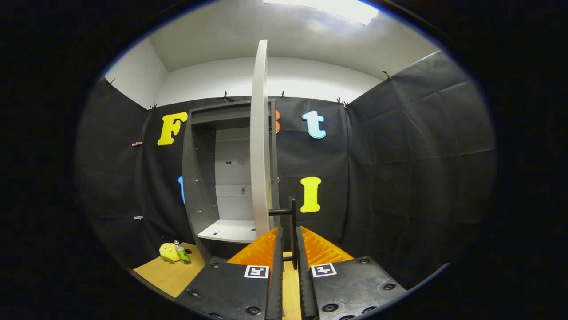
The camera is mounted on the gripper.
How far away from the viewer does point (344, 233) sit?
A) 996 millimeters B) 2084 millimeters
A) 996 millimeters
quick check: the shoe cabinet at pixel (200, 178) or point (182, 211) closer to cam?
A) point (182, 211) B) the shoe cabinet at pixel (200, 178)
B) the shoe cabinet at pixel (200, 178)
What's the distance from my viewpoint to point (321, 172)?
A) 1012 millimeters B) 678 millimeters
A) 1012 millimeters
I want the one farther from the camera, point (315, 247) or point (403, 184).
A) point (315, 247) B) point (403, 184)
B) point (403, 184)
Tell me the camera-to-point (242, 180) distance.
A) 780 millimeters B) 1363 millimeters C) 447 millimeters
A) 780 millimeters
